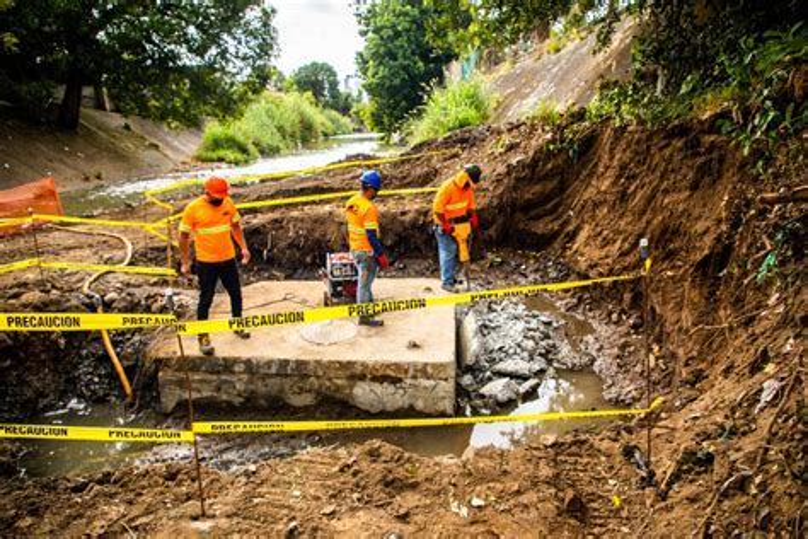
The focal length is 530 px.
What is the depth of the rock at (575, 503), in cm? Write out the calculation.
Edges: (574, 489), (574, 516)
Real size: about 18.4 cm
Size in the image = 516 - 489 = 27 px
Depth = focal length * real size / size in the image = 530 * 18.4 / 27 = 361.2 cm
